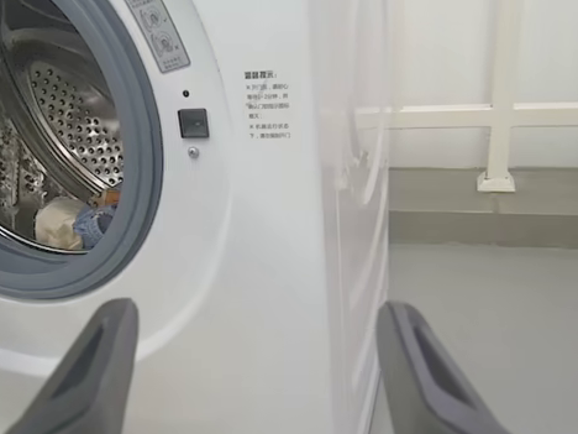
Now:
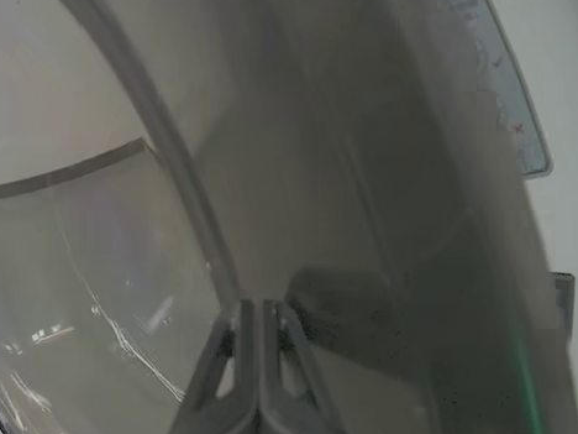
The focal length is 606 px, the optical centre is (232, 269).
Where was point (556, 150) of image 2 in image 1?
[190, 55]
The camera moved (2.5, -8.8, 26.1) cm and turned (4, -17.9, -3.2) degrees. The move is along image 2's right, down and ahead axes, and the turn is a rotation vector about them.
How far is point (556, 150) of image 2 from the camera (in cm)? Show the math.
Same point in image 1: (190, 55)
Lens distortion: small
Without the rotation = (190, 55) rotated by (-4, 17.9, 3.2) degrees = (392, 99)
Shift in x = 392 − 556 = -164 px
Pixels from centre = 392 − 232 = 160 px
Depth = (focal length × move right − pixels from centre × move ahead) ÷ shift = (606 × 2.5 − 160 × 26.1) ÷ (-164) = (1515 − 4176) ÷ (-164) = -2661 ÷ (-164) = 16.2 cm
